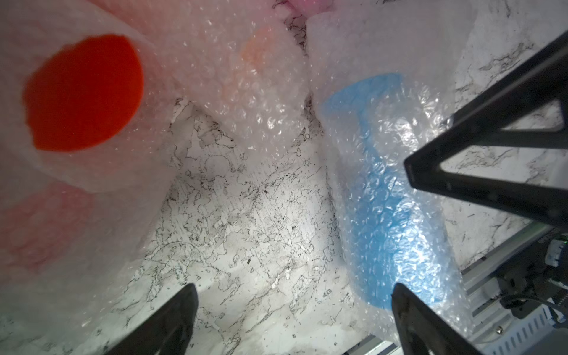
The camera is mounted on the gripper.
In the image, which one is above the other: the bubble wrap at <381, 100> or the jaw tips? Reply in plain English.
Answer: In the image, the bubble wrap at <381, 100> is above the jaw tips.
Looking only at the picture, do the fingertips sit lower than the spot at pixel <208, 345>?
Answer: No.
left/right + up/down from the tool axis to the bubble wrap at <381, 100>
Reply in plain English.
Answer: To point right at the bubble wrap at <381, 100>, I need to shift 66 mm to the right and 72 mm up.
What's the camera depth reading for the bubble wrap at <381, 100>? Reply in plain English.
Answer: The bubble wrap at <381, 100> appears at a camera distance of 143 mm.
